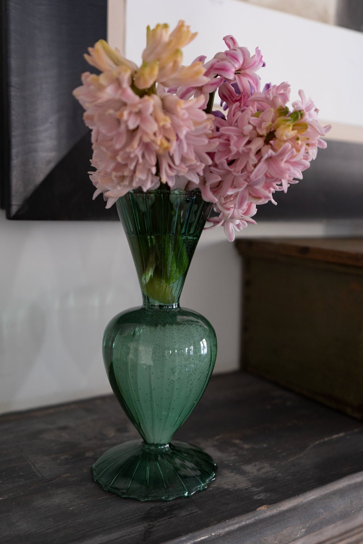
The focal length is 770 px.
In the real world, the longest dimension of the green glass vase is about 0.222 meters.
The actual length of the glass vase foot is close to 0.092 meters.
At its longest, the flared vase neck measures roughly 0.085 meters.
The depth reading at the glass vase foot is 0.570 meters.
